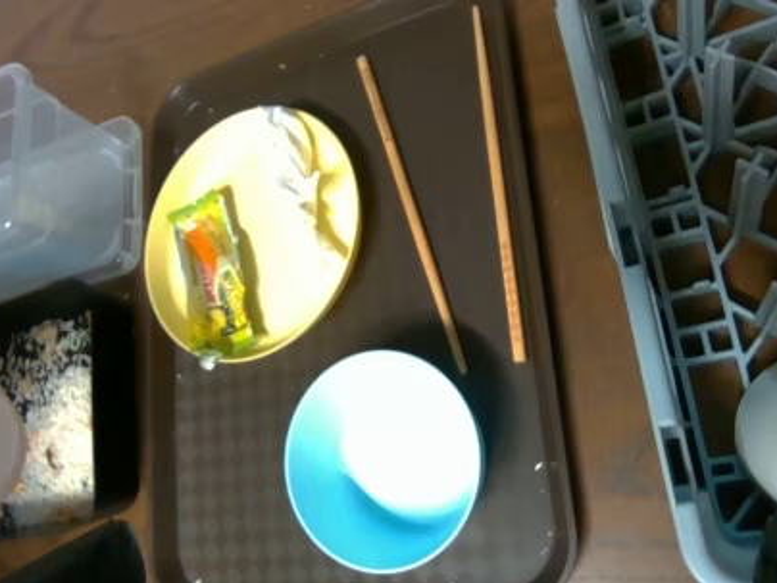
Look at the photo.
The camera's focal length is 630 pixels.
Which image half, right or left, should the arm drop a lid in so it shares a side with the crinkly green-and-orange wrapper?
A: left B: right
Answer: A
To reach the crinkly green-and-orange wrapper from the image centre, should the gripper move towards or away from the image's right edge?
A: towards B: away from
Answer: B
